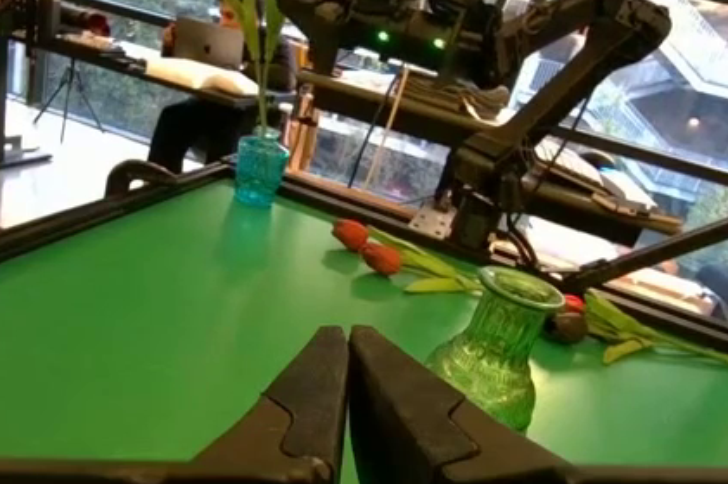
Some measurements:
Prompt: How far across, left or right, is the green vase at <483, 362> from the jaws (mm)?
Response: right by 105 mm

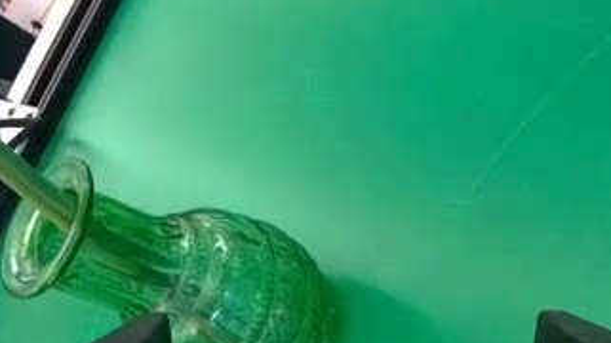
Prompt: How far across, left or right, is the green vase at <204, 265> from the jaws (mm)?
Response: left by 46 mm

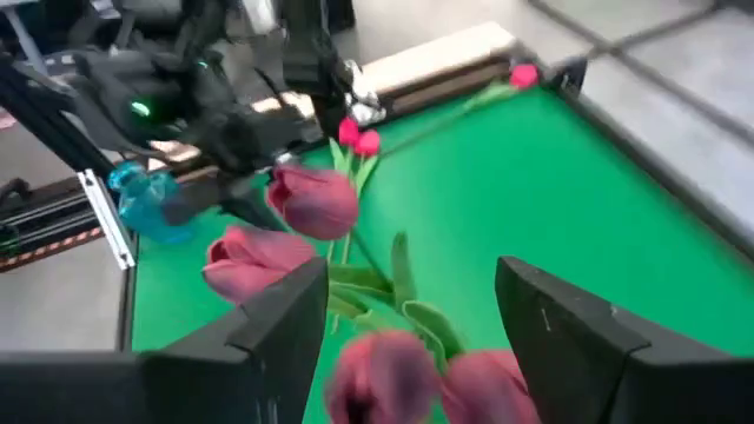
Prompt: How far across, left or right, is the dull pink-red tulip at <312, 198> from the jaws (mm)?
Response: left by 39 mm

